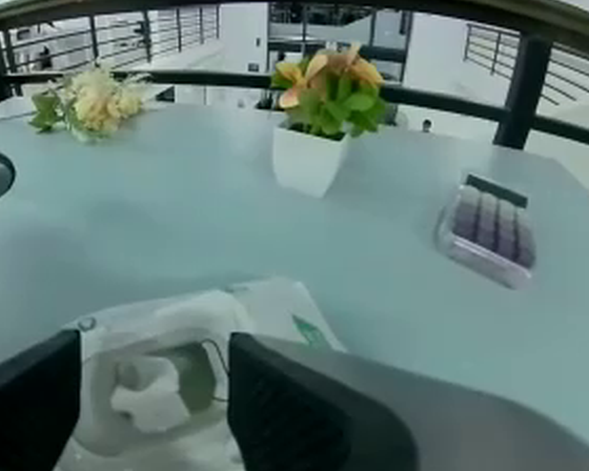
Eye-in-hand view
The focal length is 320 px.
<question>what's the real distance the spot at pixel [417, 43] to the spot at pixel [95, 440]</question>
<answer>roughly 6.996m</answer>
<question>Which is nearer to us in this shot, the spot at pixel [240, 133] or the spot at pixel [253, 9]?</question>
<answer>The spot at pixel [240, 133] is closer to the camera.</answer>
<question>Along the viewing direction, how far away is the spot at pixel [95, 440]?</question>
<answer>The camera is 0.096m from the spot at pixel [95, 440].</answer>
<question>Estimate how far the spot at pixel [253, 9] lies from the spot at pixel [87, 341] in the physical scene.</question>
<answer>The distance is about 6.769m.</answer>
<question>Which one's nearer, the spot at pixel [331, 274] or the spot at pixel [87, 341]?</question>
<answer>The spot at pixel [87, 341] is closer.</answer>
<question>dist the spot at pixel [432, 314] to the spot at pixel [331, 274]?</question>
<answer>Close to 0.078m.</answer>
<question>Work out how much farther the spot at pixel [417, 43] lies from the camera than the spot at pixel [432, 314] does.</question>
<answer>Depth difference is 5.359m.</answer>
